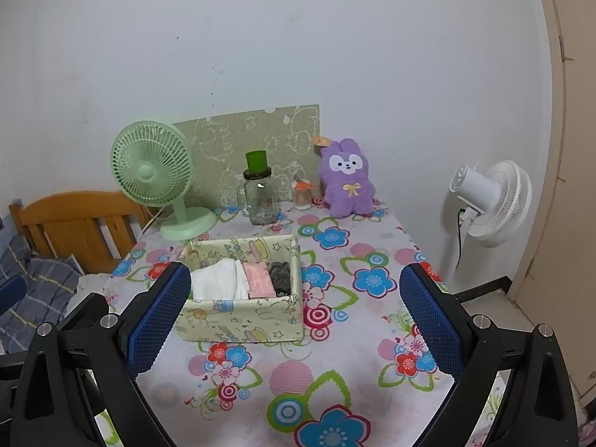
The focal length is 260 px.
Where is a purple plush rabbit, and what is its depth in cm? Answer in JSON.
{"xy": [350, 192], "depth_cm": 65.5}
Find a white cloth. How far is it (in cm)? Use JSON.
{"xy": [224, 279], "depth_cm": 35.3}
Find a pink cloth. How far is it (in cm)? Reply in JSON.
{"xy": [257, 271], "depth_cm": 40.5}
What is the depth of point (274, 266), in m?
0.414
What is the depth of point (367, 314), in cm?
37.1
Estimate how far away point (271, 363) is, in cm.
30.4
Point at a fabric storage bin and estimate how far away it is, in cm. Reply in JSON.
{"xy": [259, 319], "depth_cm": 31.4}
